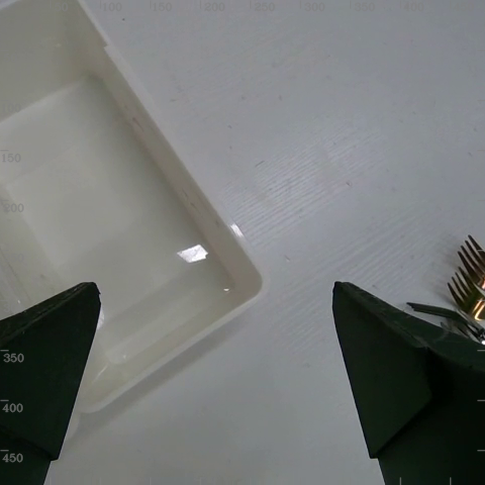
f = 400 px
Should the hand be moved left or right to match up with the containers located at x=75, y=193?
Left.
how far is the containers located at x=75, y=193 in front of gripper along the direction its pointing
17.0 cm.
